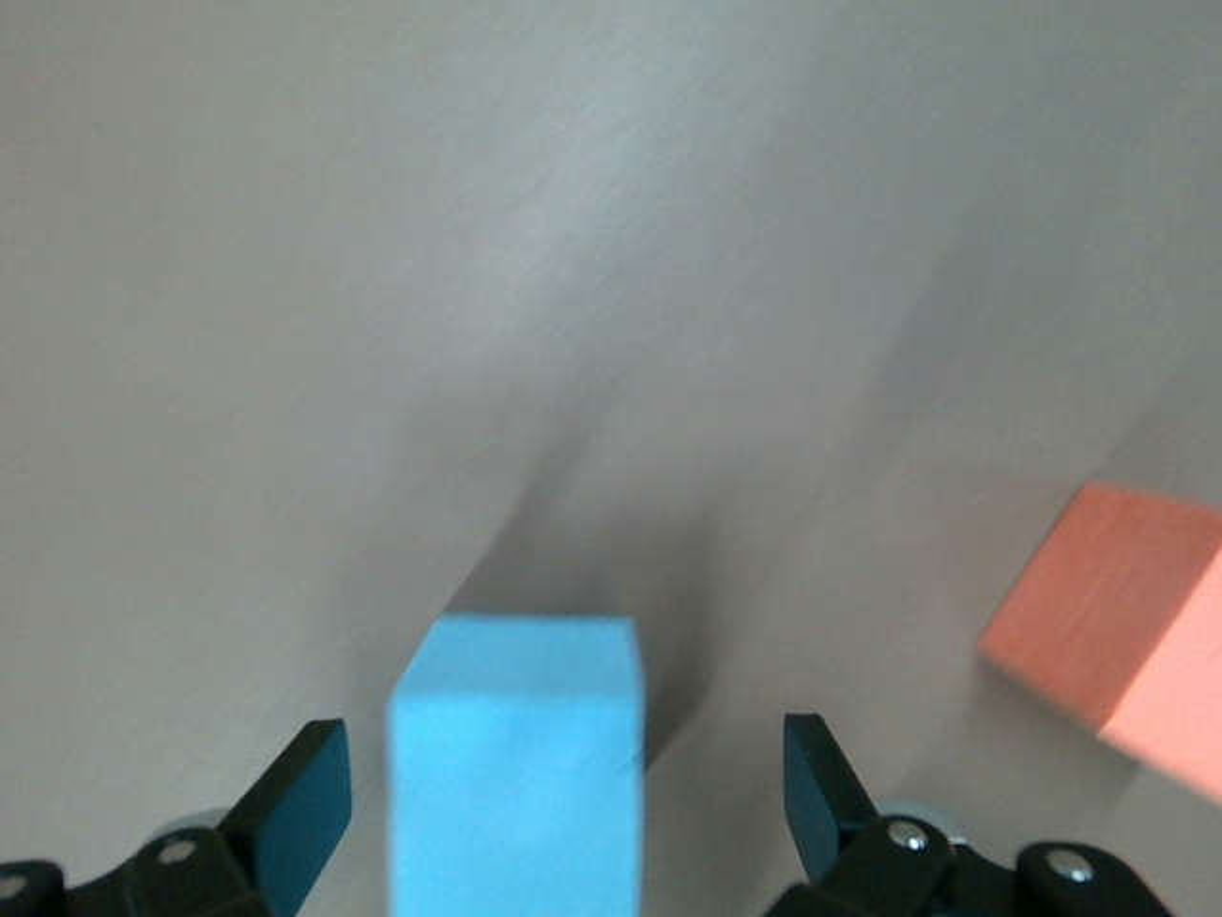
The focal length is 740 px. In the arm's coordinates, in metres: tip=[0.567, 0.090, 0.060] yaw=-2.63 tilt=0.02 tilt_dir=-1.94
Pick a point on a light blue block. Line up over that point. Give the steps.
Light blue block: pixel (516, 715)
Where the gripper would land: (568, 714)
Gap right in the image ≈ -0.013 m
Gap up in the image ≈ 0.000 m
Image right, in the arm's axes = (cos(yaw), sin(yaw)) = (cos(-2.63), sin(-2.63)) = (-0.872, -0.490)
Image up, in the arm's axes = (-sin(yaw), cos(yaw)) = (0.490, -0.872)
Move = gap right × image right + gap up × image up = -0.013 × (-0.872, -0.490) + 0.000 × (0.490, -0.872) = (0.011, 0.006) m
New position = tip + move = (0.567, 0.090) + (0.011, 0.006) = (0.578, 0.096) m
Length of the move = √(0.011² + 0.006²) = 0.013 m
Lined up before moving (within 0.02 m)? 0.013 < 0.02, so yes
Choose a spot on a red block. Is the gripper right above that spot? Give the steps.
Red block: pixel (1110, 625)
Where the gripper would land: (568, 714)
Gap right in the image ≈ 0.142 m
Gap up in the image ≈ 0.011 m
Image right, in the arm's axes = (cos(yaw), sin(yaw)) = (cos(-2.63), sin(-2.63)) = (-0.872, -0.490)
Image up, in the arm's axes = (-sin(yaw), cos(yaw)) = (0.490, -0.872)
Move = gap right × image right + gap up × image up = 0.142 × (-0.872, -0.490) + 0.011 × (0.490, -0.872) = (-0.118, -0.079) m
New position = tip + move = (0.567, 0.090) + (-0.118, -0.079) = (0.449, 0.011) m
Length of the move = √((-0.118)² + (-0.079)²) = 0.142 m
Lined up (within 0.02 m)? 0.142 ≥ 0.02, so no
